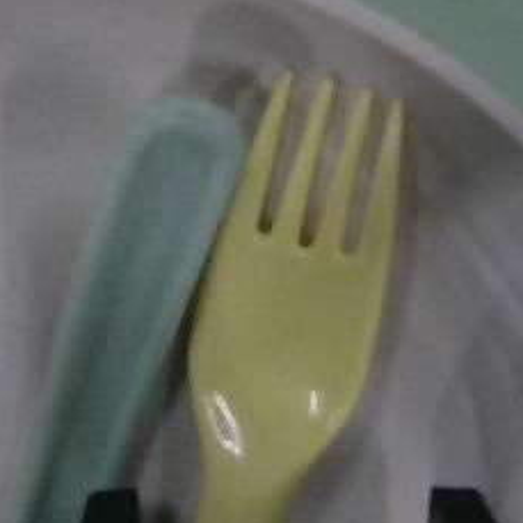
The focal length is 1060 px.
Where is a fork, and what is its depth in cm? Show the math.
Pixel: (286, 318)
Edges: (193, 390), (342, 422)
Size in the image = sqrt((342 - 193)**2 + (422 - 390)**2) = 152 px
Physical size ~ 2.2 cm
Depth = focal length * physical size / size in the image = 1060 * 2.2 / 152 = 15.3 cm
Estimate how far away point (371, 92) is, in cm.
14.6
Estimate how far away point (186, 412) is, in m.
0.16
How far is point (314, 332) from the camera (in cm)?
14.9
